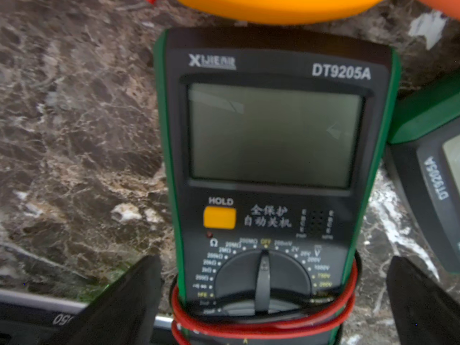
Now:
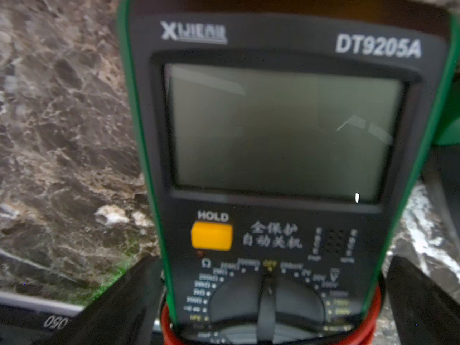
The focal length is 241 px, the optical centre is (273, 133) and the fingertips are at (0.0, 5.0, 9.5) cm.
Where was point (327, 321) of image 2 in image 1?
[313, 294]
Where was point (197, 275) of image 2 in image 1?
[206, 254]
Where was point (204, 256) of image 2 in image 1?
[212, 236]
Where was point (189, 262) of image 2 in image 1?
[199, 242]
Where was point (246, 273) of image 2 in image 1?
[246, 250]
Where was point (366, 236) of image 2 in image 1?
[341, 216]
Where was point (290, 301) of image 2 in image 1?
[282, 276]
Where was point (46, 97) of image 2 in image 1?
[80, 109]
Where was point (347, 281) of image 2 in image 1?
[328, 255]
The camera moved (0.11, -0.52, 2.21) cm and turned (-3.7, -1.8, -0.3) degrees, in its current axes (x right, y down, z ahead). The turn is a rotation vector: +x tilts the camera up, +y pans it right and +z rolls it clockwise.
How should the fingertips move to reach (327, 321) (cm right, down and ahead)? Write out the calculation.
Match in image 1: (313, 294)
Lens distortion: small
Without the rotation = (313, 294) rotated by (3.7, 1.8, 0.3) degrees = (318, 273)
Shift in y = 273 − 321 = -48 px
Pixels from centre = 273 − 133 = 140 px
Depth = (focal length × move down − pixels from centre × move ahead) ÷ shift = (241 × (-0.52) − 140 × 2.21) ÷ (-48) = (-125.32 − 309.4) ÷ (-48) = -434.72 ÷ (-48) = 9.1 cm
Right of the camera ≈ 2.1 cm
Down from the camera ≈ 6.6 cm
From the fingertips = (right, down, depth) − fingertips = (2.1, 6.6, 9.1) − (0.0, 5.0, 9.5) = (2.1, 1.6, -0.4) cm
Between the fingers? maybe
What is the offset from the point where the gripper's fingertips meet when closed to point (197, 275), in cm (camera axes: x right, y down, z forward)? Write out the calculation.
Match in image 1: (206, 254)
Lens distortion: small
Without the rotation = (206, 254) rotated by (3.7, 1.8, 0.3) degrees = (215, 234)
Shift in y = 234 − 275 = -41 px
Pixels from centre = 234 − 133 = 101 px
Depth = (focal length × move down − pixels from centre × move ahead) ÷ shift = (241 × (-0.52) − 101 × 2.21) ÷ (-41) = (-125.32 − 223.21) ÷ (-41) = -348.53 ÷ (-41) = 8.5 cm
Right of the camera ≈ -2.6 cm
Down from the camera ≈ 4.7 cm
From the fingertips = (right, down, depth) − fingertips = (-2.6, 4.7, 8.5) − (0.0, 5.0, 9.5) = (-2.6, -0.3, -1.0) cm
Between the fingers? maybe
